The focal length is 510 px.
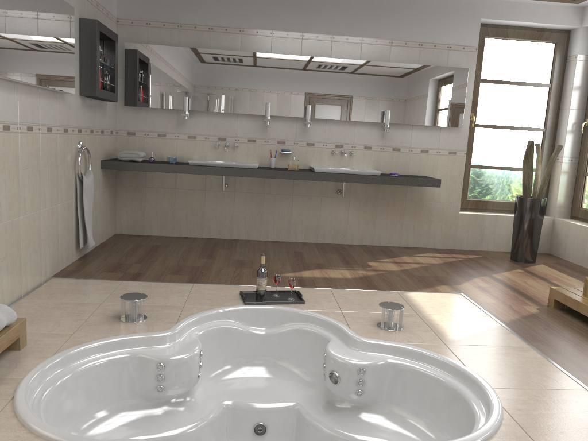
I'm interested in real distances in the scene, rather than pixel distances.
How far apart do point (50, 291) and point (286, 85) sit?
2.95 meters

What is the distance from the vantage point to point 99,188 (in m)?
4.65

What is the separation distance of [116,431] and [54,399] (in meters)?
0.40

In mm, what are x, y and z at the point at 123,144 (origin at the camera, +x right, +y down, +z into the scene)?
(-1725, -768, 5141)

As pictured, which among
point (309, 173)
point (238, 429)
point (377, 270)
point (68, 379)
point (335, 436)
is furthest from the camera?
point (309, 173)

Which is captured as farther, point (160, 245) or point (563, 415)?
point (160, 245)

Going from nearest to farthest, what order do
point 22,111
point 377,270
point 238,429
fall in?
1. point 238,429
2. point 22,111
3. point 377,270

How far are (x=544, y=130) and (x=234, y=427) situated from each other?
4669mm

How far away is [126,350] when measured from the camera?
260cm

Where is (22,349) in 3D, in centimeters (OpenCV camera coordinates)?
(-129, 62, 243)

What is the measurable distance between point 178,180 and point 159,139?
442mm

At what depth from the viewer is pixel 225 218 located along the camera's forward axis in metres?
5.33

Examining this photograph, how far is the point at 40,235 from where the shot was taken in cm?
341

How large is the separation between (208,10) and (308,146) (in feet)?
5.41

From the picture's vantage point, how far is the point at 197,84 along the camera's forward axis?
5020mm

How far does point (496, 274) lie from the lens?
179 inches

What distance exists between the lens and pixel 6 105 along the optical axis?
287 centimetres

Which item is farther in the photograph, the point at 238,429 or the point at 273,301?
the point at 273,301

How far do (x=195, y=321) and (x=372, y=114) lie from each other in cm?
311

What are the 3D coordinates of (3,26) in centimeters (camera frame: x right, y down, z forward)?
(-150, -100, 262)

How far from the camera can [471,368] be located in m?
2.52

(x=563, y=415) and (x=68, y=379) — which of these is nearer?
(x=563, y=415)

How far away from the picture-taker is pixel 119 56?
500 cm
